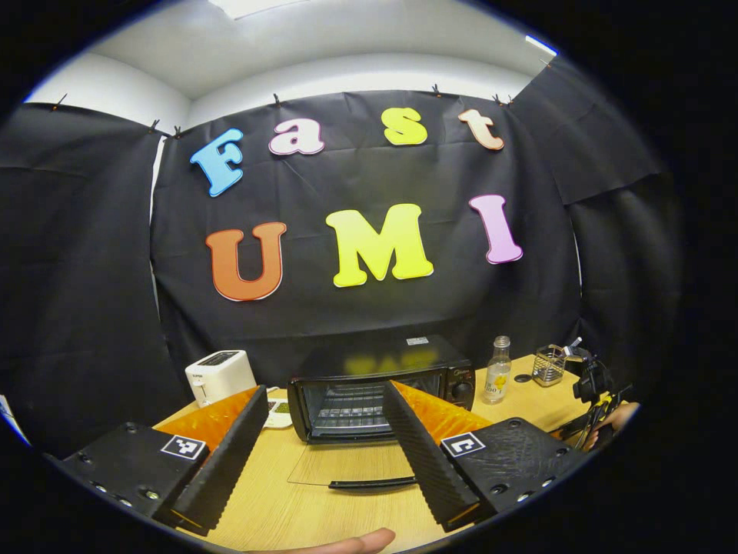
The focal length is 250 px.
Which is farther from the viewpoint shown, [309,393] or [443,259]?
[443,259]

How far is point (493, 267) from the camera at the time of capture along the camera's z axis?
804 millimetres

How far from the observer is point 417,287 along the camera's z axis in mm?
818

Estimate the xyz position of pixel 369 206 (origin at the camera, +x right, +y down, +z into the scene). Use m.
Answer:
(0.008, -0.285, 0.848)

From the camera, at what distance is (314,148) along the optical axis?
33.26 inches

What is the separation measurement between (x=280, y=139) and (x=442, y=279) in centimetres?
89.2

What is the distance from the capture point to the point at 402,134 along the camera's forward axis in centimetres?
86.6

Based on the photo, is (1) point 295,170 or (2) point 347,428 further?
(1) point 295,170

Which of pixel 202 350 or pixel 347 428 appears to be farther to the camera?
pixel 202 350

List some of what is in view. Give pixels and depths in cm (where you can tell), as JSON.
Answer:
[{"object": "electric oven", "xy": [377, 382], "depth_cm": 38.5}, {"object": "clear bottle", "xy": [496, 379]}, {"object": "white toaster", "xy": [219, 377], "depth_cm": 48.9}, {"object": "wire basket", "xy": [548, 365]}]

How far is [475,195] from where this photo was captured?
82.2cm

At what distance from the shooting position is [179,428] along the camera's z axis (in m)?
0.062

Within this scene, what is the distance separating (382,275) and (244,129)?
941 mm

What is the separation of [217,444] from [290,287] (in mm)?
770

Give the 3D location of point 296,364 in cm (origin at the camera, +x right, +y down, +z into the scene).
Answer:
(-24.3, 34.6, 77.6)

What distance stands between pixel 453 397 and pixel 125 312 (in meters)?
1.003

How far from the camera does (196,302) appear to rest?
0.745 meters

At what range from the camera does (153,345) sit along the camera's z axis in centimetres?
61.4
